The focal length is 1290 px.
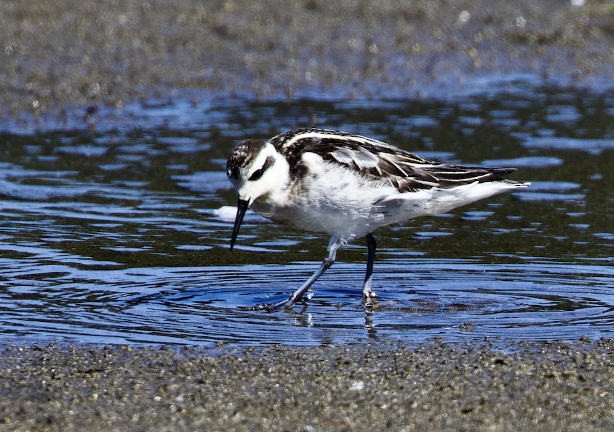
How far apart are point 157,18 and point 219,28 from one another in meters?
0.77

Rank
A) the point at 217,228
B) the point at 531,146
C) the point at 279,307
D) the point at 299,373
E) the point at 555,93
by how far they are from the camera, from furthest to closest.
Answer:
the point at 555,93
the point at 531,146
the point at 217,228
the point at 279,307
the point at 299,373

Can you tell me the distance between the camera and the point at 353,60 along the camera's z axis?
14.8 meters

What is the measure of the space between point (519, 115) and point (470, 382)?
24.3ft

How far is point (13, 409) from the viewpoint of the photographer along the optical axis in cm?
567

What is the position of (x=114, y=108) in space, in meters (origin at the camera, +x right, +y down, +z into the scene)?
(-1.95, -1.09, 13.11)

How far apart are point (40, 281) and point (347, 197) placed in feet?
6.56

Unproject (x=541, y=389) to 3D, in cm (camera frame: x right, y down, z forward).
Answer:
(106, 79, 586)

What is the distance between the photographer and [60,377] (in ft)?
20.0

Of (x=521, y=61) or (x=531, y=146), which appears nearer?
(x=531, y=146)

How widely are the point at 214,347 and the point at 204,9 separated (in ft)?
31.4

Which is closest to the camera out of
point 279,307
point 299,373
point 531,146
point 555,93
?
point 299,373

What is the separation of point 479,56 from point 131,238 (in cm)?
700

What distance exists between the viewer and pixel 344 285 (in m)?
8.37

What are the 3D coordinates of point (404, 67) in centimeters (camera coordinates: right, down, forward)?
(111, -170, 1469)

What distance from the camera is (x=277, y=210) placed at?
7.68m

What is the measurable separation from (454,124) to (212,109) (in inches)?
98.6

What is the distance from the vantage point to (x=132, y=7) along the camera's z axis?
50.9ft

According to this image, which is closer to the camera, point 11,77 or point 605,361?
point 605,361

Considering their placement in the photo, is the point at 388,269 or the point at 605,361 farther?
the point at 388,269

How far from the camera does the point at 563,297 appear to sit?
25.3 feet

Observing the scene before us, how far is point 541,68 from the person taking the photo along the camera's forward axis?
1488 cm

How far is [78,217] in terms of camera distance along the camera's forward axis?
9.79 m
